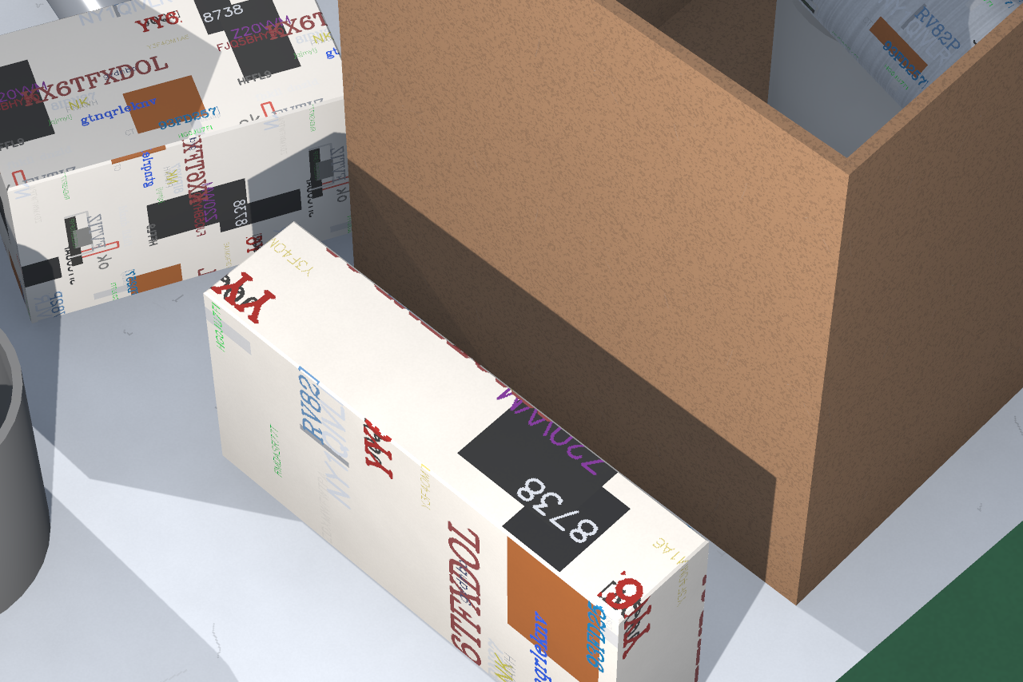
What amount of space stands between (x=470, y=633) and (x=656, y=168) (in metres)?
0.17

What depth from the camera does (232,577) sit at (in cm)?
112.6

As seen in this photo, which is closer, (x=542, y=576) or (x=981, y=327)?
(x=542, y=576)

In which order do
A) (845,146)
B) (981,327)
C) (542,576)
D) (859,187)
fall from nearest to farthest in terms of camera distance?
(859,187) → (542,576) → (981,327) → (845,146)

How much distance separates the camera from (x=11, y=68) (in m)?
1.16

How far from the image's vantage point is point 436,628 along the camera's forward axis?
1111mm

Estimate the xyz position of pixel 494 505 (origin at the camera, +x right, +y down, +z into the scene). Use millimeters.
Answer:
(-5, 49, 1034)

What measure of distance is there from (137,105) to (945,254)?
28.3 centimetres

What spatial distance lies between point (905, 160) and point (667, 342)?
0.432 feet

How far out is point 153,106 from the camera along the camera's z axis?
3.770ft

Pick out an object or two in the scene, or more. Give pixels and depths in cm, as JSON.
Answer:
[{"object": "box", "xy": [446, 479], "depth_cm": 103.9}]

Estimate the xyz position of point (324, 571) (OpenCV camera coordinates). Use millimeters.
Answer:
(-61, 75, 1127)

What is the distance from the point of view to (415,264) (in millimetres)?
1163

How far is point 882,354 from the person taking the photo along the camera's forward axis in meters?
1.04

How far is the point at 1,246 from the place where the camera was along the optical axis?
3.960 ft

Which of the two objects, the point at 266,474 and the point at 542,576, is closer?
the point at 542,576

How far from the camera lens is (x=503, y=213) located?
109.7 cm

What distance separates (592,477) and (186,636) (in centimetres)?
15.7
